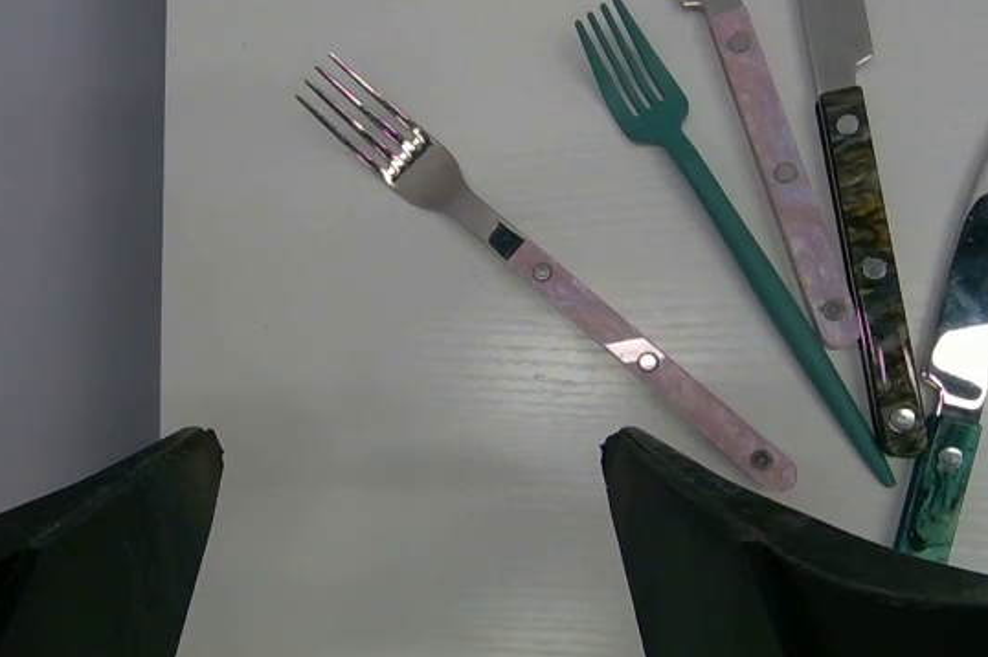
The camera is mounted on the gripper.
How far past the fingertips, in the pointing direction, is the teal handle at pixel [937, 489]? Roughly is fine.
about 21 millimetres
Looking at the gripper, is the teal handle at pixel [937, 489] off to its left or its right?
right
